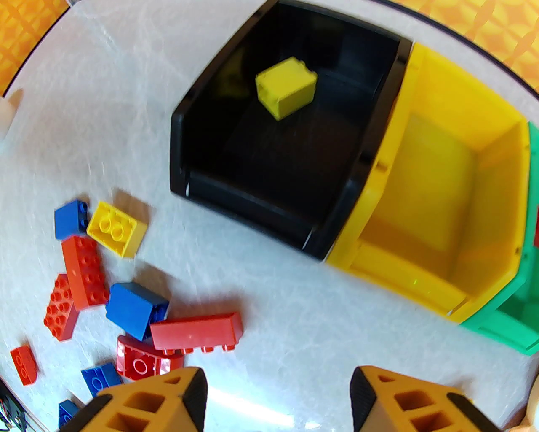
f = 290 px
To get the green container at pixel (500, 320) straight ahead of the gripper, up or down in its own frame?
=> down
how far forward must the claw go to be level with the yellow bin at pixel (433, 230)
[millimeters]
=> 129 millimeters
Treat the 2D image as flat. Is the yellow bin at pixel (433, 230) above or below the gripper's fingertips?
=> above
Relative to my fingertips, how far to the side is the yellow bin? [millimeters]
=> 132 millimeters right
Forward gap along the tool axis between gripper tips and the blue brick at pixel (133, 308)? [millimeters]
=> 83 millimeters
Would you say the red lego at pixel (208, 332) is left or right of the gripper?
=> left
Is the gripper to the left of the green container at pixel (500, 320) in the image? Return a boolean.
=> true
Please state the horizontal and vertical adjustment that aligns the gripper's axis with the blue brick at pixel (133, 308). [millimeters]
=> 105 millimeters left; 51 millimeters down
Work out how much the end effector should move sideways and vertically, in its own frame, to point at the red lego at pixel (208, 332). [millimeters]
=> 45 millimeters left; 58 millimeters down
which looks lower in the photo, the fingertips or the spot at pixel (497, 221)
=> the fingertips
